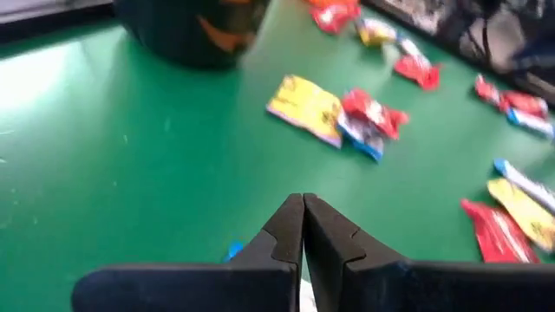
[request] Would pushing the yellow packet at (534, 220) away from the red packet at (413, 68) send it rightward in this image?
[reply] yes
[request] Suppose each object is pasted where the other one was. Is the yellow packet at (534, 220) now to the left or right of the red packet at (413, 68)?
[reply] left
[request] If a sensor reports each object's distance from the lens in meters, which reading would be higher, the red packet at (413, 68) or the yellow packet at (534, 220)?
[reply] the red packet
